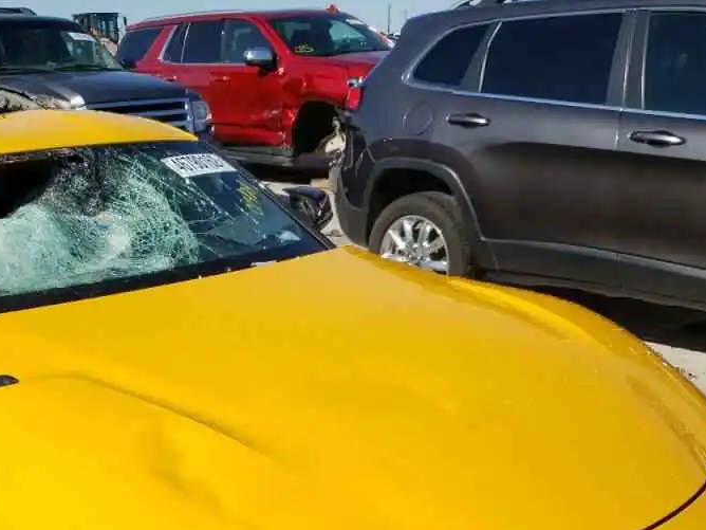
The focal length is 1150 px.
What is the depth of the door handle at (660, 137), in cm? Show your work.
Edge pixels: (629, 138), (684, 138)
Physical size ≈ 26.1 cm
Size in pixels = 684 − 629 = 55 px
Distance from the camera = focal length × physical size ÷ size in pixels = 1150 × 26.1 ÷ 55 = 545.7 cm
